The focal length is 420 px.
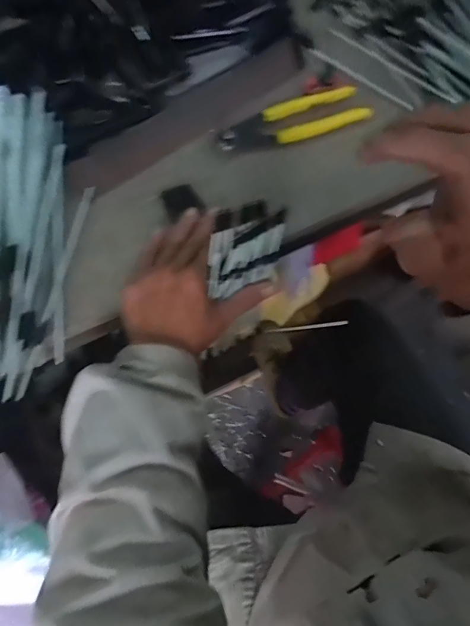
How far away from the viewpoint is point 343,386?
0.65 meters

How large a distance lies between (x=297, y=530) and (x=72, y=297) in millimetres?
325

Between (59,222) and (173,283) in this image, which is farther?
(59,222)

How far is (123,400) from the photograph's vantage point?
0.922 feet

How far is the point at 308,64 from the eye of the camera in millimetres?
477

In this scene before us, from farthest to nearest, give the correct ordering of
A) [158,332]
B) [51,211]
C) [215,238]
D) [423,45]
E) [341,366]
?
[341,366], [423,45], [51,211], [158,332], [215,238]

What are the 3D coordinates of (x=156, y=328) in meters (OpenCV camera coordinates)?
(-0.059, 0.012, 0.319)

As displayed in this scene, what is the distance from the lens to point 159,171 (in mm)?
403

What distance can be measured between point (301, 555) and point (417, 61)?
1.801 ft

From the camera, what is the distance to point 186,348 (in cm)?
32.5

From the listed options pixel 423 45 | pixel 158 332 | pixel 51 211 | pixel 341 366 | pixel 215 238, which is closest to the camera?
pixel 215 238

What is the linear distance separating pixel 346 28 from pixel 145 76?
264mm

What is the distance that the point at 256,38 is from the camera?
1.519 feet

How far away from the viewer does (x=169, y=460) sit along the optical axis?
26.8 centimetres

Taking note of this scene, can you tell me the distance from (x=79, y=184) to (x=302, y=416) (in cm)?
90.7

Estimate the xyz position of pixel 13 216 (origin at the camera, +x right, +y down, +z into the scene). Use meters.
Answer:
(-0.178, -0.078, 0.337)

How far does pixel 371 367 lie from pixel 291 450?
1.795ft

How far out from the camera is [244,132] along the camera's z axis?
16.54 inches

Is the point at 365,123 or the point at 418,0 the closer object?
the point at 365,123

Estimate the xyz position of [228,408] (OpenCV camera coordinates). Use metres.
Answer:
(-0.017, 0.255, 1.113)

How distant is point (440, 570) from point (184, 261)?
26.7 centimetres

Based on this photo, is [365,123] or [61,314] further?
[365,123]

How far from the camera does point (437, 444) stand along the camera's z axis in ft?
1.64
